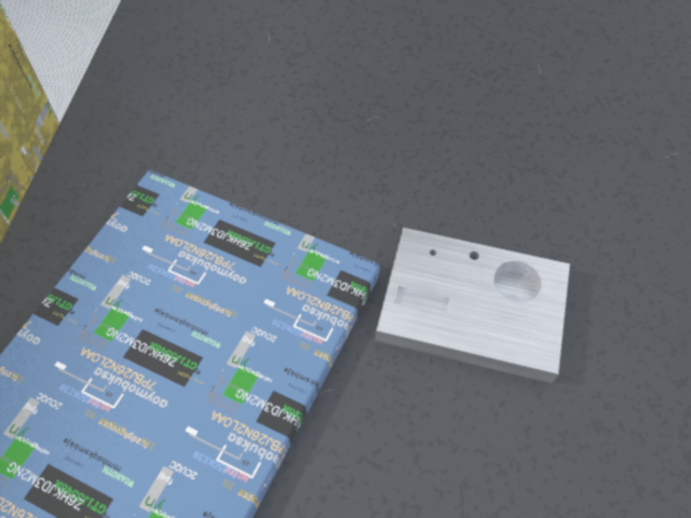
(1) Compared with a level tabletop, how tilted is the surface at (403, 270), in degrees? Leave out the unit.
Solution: 0
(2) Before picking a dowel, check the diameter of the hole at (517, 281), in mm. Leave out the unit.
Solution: 25
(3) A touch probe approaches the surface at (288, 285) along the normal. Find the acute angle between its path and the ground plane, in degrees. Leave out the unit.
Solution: 90
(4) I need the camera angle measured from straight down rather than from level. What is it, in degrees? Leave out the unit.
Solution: 32
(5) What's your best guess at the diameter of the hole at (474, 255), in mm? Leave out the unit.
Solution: 6
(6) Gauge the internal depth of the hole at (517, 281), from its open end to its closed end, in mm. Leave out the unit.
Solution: 12
